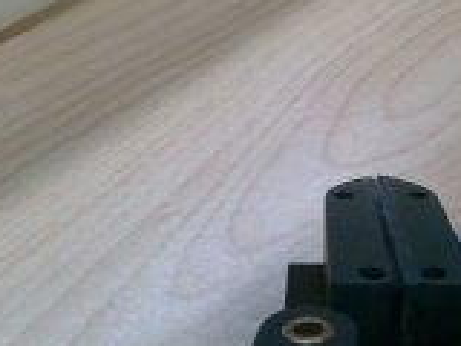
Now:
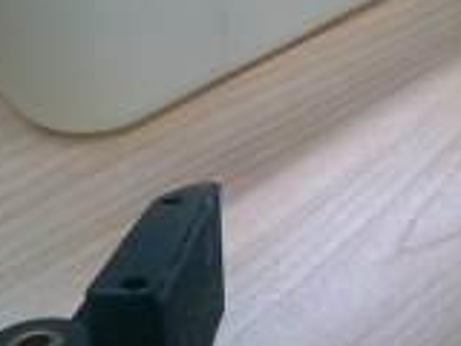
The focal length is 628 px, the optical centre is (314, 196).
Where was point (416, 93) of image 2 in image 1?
[128, 128]
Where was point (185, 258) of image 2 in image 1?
on the gripper
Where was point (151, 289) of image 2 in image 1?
on the gripper
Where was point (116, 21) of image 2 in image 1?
out of view
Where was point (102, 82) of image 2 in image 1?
out of view
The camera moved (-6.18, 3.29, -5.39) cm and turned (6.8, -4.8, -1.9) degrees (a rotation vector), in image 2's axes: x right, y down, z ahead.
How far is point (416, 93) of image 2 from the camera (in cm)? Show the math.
Same point in image 1: (128, 128)
Lens distortion: small
With the camera's turn undone = (128, 128) rotated by (-6.8, 4.8, 1.9) degrees = (186, 198)
Shift in x = 186 - 416 = -230 px
Pixels from centre = 186 - 314 = -128 px
Depth = (focal length * move right - pixels from centre * move ahead) / shift = (628 * (-6.18) - (-128) * (-5.39)) / (-230) = (-3881.04 - 689.92) / (-230) = -4570.96 / (-230) = 19.9 cm
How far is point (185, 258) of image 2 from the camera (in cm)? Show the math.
Same point in image 1: it moves with the camera, so can't triangulate
Depth ~ 7.9 cm
